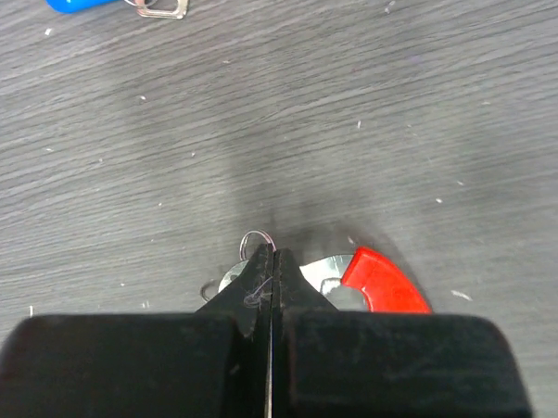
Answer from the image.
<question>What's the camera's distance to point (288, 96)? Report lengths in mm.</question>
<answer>164 millimetres.</answer>
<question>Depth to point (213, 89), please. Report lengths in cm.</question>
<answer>16.8 centimetres.</answer>
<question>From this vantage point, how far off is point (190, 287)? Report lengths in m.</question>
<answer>0.200 metres.</answer>
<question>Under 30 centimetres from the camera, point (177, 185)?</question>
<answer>Yep.</answer>
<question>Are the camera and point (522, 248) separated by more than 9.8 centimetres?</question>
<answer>Yep.</answer>
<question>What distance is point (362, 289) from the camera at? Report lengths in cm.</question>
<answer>16.9 centimetres.</answer>
